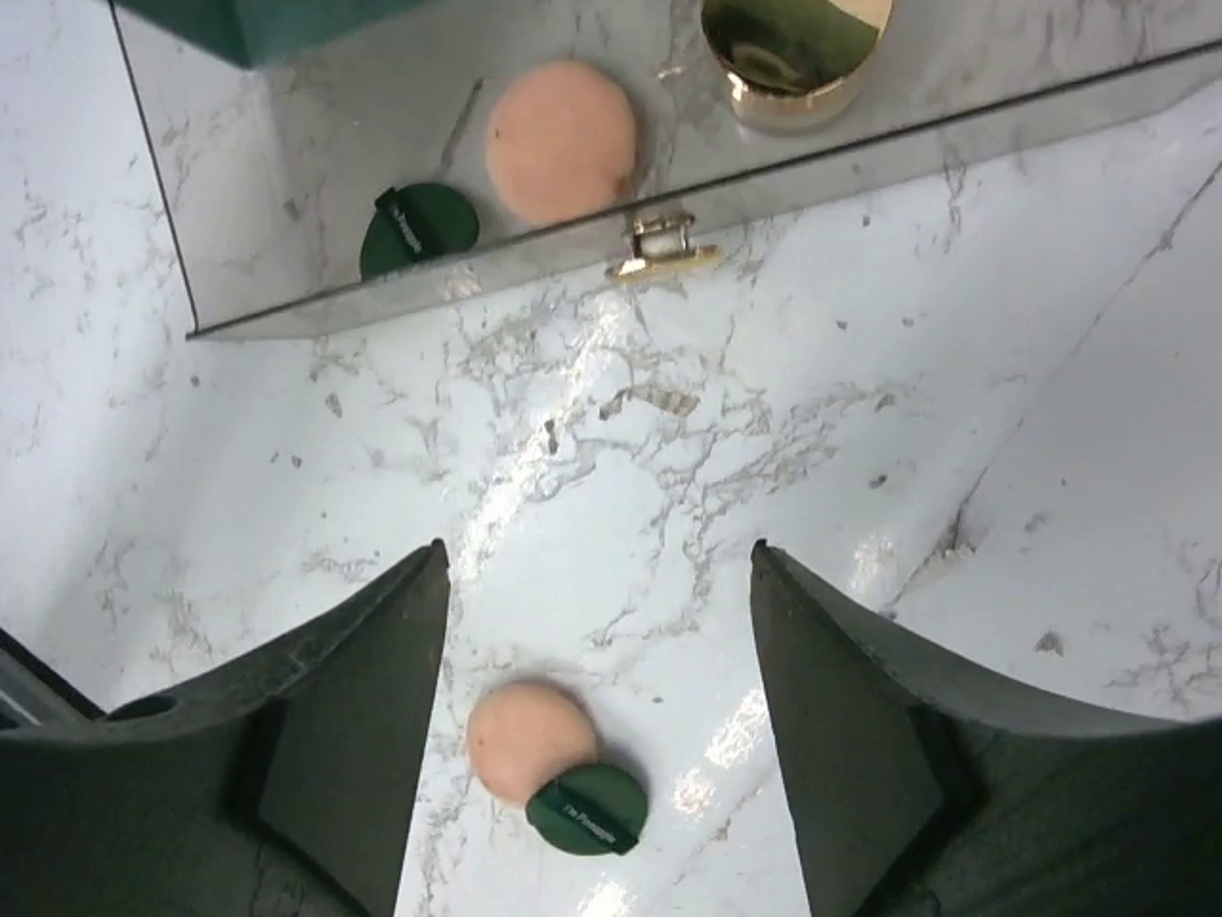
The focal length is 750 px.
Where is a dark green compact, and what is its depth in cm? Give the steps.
Pixel: (426, 220)
Opposite edges: (365, 237), (473, 207)
Size in pixels = sqrt((473 - 365)^2 + (237 - 207)^2) = 112 px
True size ≈ 4.6 cm
Distance = focal length * true size / size in pixels = 750 * 4.6 / 112 = 30.8 cm
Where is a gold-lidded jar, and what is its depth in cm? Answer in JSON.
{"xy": [791, 56], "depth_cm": 21.9}
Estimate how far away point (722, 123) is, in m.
0.276
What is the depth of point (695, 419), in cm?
29.3
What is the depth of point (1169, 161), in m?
0.244
